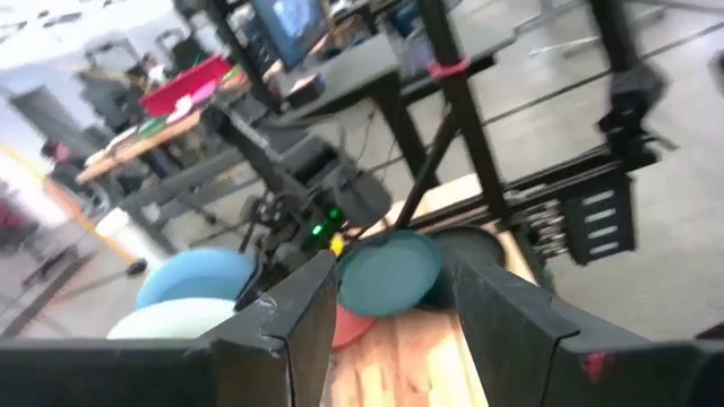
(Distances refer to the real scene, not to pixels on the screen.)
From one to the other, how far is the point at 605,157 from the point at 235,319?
0.78m

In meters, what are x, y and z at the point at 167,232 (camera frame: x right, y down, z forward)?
(-1.615, 0.205, 2.987)

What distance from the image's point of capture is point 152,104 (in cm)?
249.0

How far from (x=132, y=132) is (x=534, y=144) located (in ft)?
8.74

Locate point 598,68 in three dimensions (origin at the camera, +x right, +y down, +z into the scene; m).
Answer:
(1.636, -0.972, 2.538)

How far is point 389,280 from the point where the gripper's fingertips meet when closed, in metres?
0.54

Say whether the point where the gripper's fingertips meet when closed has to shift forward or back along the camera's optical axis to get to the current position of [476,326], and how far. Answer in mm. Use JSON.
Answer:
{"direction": "back", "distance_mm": 20}

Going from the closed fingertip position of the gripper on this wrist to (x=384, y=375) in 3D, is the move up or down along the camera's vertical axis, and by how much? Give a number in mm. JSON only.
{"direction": "down", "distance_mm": 237}

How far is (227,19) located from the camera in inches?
41.43

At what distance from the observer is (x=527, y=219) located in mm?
689

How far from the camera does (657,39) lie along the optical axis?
250.6 cm

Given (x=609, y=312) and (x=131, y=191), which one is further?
(x=131, y=191)

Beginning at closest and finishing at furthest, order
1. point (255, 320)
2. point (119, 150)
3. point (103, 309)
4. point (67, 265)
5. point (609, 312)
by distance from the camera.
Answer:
point (255, 320)
point (609, 312)
point (119, 150)
point (103, 309)
point (67, 265)

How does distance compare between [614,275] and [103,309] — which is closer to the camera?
[614,275]

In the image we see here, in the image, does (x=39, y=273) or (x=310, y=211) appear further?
(x=39, y=273)

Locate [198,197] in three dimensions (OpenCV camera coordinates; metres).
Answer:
(-1.337, -0.080, 2.934)

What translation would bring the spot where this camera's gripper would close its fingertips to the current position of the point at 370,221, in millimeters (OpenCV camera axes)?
(-4, -3, 306)

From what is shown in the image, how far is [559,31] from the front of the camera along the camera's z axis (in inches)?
132.60

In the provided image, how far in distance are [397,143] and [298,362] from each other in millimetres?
1189

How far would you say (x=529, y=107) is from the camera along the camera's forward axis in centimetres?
253.0

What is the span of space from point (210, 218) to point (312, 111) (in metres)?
2.75

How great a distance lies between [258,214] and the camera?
433 millimetres

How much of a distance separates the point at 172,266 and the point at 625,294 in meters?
1.41

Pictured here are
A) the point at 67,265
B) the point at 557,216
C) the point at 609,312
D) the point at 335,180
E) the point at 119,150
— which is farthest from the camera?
the point at 67,265

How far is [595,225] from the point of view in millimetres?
691

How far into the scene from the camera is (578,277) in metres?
1.39

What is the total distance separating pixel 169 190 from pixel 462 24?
2.18m
